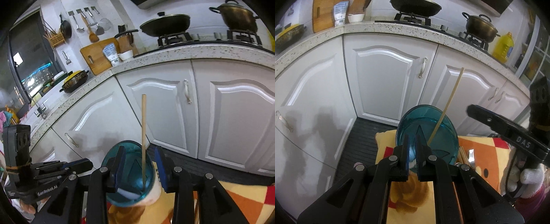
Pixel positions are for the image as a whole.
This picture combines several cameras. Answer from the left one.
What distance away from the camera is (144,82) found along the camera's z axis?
1.618ft

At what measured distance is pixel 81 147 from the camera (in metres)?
0.523

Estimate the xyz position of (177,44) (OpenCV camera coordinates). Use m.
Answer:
(0.156, -0.310, 0.320)

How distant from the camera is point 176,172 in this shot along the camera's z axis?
0.246 ft

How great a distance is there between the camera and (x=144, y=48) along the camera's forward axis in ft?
2.866

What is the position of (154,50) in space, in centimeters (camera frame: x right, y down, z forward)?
(7.2, -32.3, 39.4)

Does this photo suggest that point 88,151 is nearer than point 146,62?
No

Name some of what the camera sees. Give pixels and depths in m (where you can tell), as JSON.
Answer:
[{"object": "chopstick", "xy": [143, 130]}, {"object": "cup", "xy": [130, 174], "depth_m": 0.202}, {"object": "stone counter", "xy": [189, 53], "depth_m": 0.248}]

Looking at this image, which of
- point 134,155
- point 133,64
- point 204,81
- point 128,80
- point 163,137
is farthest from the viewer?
point 163,137

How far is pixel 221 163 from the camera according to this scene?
49.6 centimetres

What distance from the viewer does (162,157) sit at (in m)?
0.099

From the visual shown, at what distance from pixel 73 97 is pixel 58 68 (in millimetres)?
803

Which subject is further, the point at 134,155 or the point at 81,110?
the point at 81,110

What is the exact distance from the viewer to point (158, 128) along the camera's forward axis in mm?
722

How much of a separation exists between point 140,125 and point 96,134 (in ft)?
1.224

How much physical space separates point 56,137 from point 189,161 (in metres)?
0.878

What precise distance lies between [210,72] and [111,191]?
1.284ft

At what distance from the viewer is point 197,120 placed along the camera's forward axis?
0.445 metres
